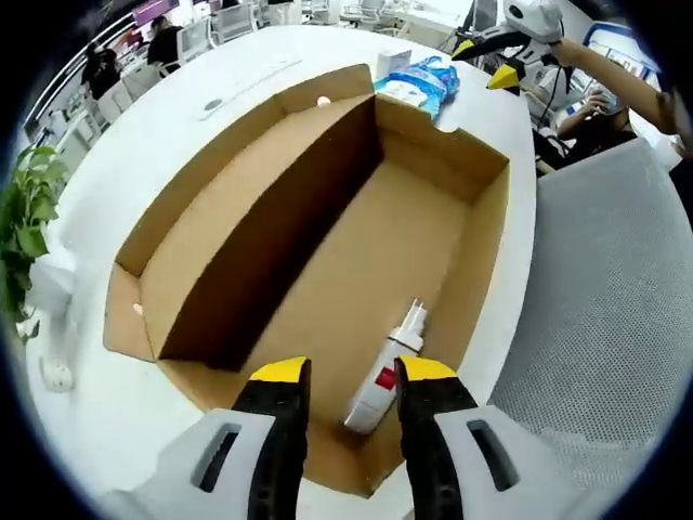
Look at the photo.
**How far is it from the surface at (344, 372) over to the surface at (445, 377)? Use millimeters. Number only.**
117

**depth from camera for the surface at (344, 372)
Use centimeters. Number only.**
17.8

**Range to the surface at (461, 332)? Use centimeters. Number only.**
12.5

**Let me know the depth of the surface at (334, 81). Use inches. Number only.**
7.9

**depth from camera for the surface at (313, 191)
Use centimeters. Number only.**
18.9

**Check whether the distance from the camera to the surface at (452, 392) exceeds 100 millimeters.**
No.

